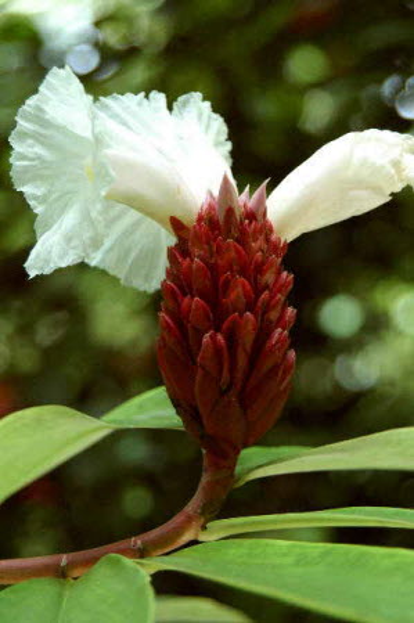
How distant is the pointed bract tip near x=227, y=197 from the white flower near x=112, y=176? Reply in plain English. -> The white flower near x=112, y=176 and the pointed bract tip near x=227, y=197 are 0.044 m apart.
For this image, determine the depth of the spot at pixel x=47, y=456. Reply in plain English. -> In this image, the depth of the spot at pixel x=47, y=456 is roughly 0.596 m.
The pointed bract tip near x=227, y=197 — depth? Reply in plain English. -> In this image, the depth of the pointed bract tip near x=227, y=197 is roughly 0.568 m.
What is the distance between the white petal near x=78, y=191 and the red cone near x=227, y=321, measured point to point? Reply in plain English. -> distance from the white petal near x=78, y=191 to the red cone near x=227, y=321 is roughly 0.088 m
How far does the camera sit from the white petal near x=78, y=191? Reply in plain English. -> The white petal near x=78, y=191 sits 0.593 m from the camera.
Camera distance of the white flower near x=112, y=176? Reply in plain English. -> The distance from the camera to the white flower near x=112, y=176 is 0.555 m.
what depth is the spot at pixel x=266, y=314 at
Reply in plain English. -> The spot at pixel x=266, y=314 has a depth from the camera of 0.558 m.
the depth at the red cone? Reply in plain English. -> From where the picture was taken, the red cone is about 0.546 m away.
